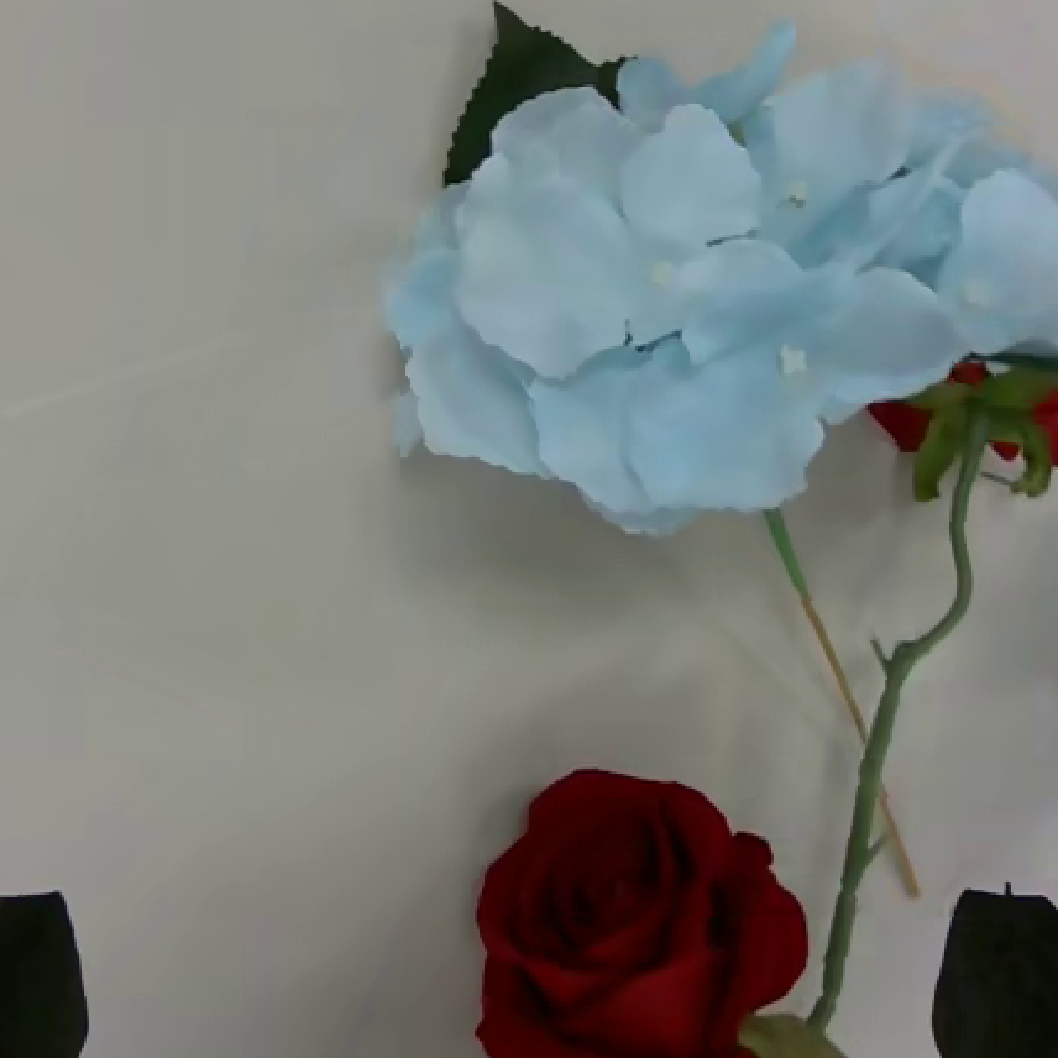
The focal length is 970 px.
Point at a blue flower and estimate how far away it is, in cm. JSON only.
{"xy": [718, 297], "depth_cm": 17.7}
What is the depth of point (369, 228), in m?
0.255
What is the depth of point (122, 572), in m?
0.233
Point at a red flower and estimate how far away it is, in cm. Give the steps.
Position in the image: (631, 950)
Edge pixels: (481, 928), (790, 983)
Size in pixels = sqrt((790 - 481)**2 + (983 - 928)**2) = 314 px
Actual size ~ 7.4 cm
Distance from the camera = focal length * actual size / size in pixels = 970 * 7.4 / 314 = 22.9 cm
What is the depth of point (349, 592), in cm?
25.5
